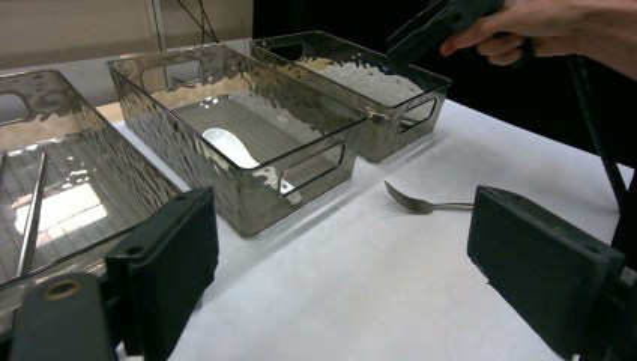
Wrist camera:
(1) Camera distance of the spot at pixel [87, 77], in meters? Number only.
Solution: 1.142
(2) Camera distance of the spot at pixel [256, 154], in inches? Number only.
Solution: 15.2
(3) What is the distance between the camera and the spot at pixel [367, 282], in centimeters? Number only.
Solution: 26.4
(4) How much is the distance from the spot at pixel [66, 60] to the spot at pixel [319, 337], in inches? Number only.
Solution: 52.1
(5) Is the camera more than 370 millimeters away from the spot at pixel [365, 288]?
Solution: Nope.
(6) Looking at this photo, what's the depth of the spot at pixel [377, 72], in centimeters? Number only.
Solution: 51.6
